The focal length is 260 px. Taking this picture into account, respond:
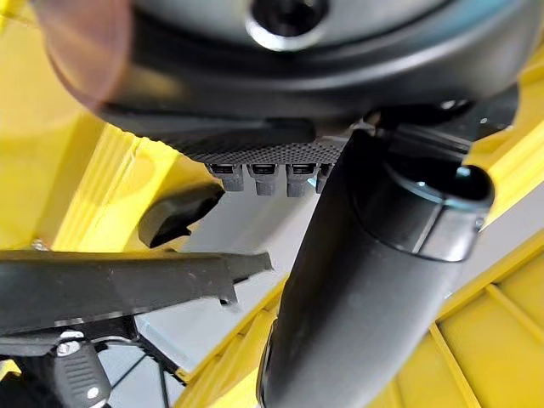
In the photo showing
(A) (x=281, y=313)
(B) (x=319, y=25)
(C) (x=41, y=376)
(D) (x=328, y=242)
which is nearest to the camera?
(B) (x=319, y=25)

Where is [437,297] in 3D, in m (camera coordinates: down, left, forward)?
(0.019, -0.035, 0.060)

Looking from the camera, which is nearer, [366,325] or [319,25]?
[319,25]

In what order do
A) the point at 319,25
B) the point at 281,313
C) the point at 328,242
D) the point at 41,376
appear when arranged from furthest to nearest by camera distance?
the point at 41,376 > the point at 281,313 > the point at 328,242 > the point at 319,25

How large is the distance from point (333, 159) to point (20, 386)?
19.5 centimetres

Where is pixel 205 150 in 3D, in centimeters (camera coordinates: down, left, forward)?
(-2.0, 2.5, 8.3)

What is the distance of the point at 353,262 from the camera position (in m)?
0.060

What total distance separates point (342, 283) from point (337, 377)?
3.1 cm

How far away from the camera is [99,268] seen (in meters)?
0.127

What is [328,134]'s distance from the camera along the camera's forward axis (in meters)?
0.070

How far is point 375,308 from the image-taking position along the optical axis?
6.2cm

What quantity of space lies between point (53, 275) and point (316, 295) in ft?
0.383

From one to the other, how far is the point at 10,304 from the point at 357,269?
12.8cm

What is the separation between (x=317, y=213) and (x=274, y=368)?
5.7 cm

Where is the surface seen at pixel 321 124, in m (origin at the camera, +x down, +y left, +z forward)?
(-0.022, -0.009, 0.062)

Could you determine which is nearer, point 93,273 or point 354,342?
point 354,342

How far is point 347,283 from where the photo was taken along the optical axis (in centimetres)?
6.3

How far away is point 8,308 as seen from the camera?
9.5 centimetres

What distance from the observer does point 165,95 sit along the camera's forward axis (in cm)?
5.3

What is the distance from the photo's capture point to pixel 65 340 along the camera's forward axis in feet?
0.410

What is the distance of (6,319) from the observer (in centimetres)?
9.4

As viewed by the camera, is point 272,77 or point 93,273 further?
point 93,273
